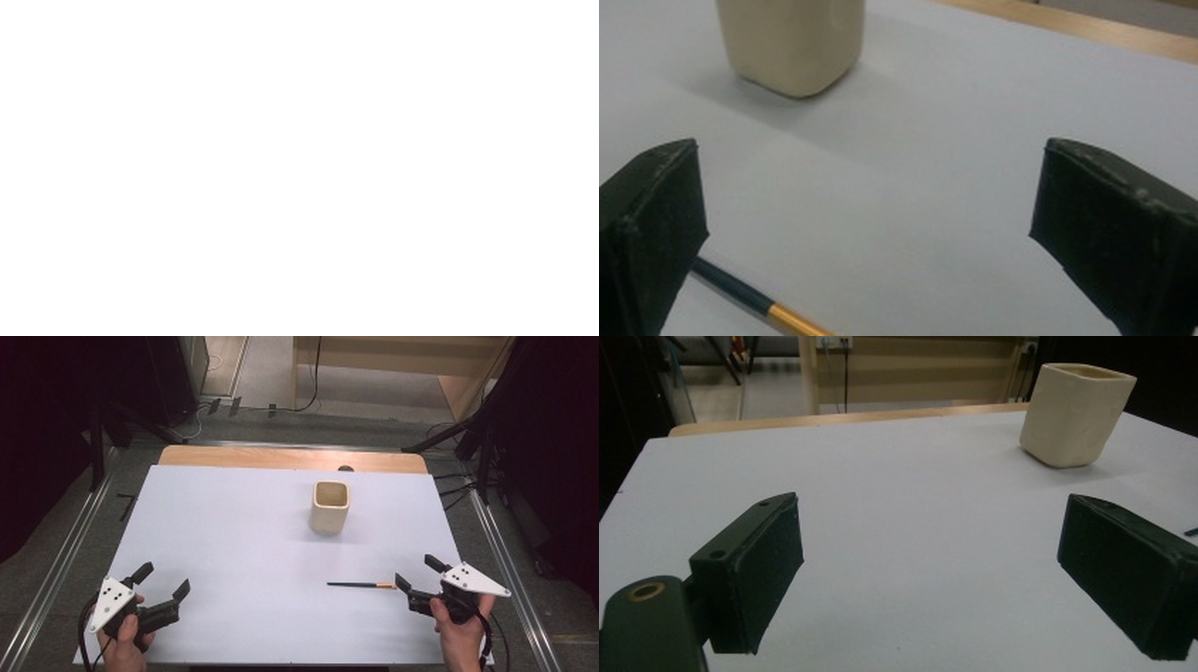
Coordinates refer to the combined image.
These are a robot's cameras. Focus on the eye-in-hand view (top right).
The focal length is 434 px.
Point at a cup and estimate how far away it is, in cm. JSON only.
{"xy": [790, 11], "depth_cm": 24.9}
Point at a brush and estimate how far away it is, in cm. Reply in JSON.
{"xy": [785, 320], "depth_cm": 18.1}
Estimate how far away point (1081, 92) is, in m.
0.310
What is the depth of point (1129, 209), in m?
0.075
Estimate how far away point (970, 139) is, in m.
0.272
